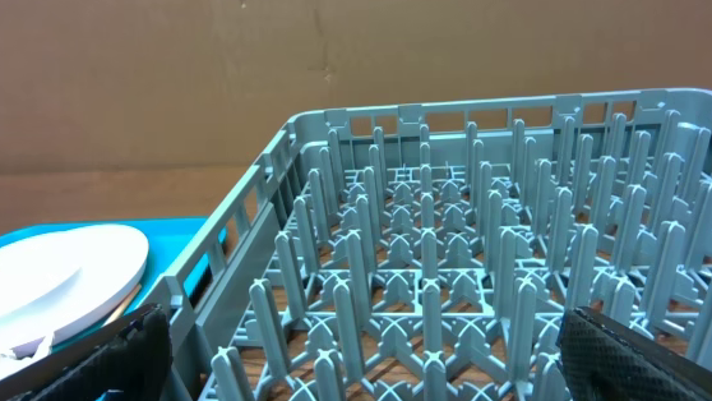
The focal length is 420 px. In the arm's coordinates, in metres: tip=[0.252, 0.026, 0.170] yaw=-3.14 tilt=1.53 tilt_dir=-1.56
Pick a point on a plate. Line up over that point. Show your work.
Plate: pixel (50, 281)
Spot straight below the gripper: below the picture
Offset right in the picture ≈ -0.283 m
Offset up in the picture ≈ 0.198 m
Picture right, in the arm's axes = (cos(yaw), sin(yaw)) = (cos(-3.14), sin(-3.14)) = (-1.000, -0.002)
Picture up, in the arm's axes = (-sin(yaw), cos(yaw)) = (0.002, -1.000)
Move = offset right × picture right + offset up × picture up = -0.283 × (-1.000, -0.002) + 0.198 × (0.002, -1.000) = (0.283, -0.197) m
New position = tip + move = (0.252, 0.026) + (0.283, -0.197) = (0.535, -0.171) m
Distance to move = √(0.283² + (-0.197)²) = 0.345 m
Lined up already (within 0.02 m)? 0.345 ≥ 0.02, so no
